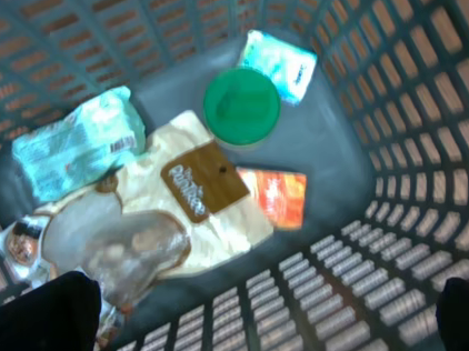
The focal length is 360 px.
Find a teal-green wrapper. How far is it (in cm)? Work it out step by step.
Position in the image: (91, 142)
Opposite edges: (26, 175), (138, 116)
Span in pixels = √((138 − 26)² + (175 − 116)²) = 127 px
Real span ≈ 11.5 cm
Distance = focal length × real span ÷ span in pixels = 360 × 11.5 ÷ 127 = 32.6 cm
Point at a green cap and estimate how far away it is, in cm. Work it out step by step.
Position in the image: (242, 99)
Opposite edges: (203, 106), (280, 106)
Span in pixels = 280 − 203 = 77 px
Real span ≈ 6.5 cm
Distance = focal length × real span ÷ span in pixels = 360 × 6.5 ÷ 77 = 30.4 cm
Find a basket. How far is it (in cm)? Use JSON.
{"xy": [447, 136], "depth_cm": 25.3}
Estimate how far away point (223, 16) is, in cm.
33.0
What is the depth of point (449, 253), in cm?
23.1
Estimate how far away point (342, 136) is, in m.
0.398
